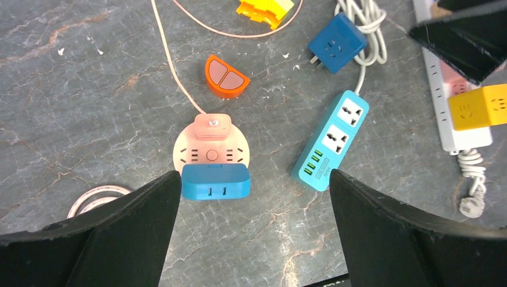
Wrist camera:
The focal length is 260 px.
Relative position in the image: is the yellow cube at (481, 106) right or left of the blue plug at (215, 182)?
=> right
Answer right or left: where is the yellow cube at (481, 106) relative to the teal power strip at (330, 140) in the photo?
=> right
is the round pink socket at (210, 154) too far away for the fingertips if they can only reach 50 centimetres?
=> no
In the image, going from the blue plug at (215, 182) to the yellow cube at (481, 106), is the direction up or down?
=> up
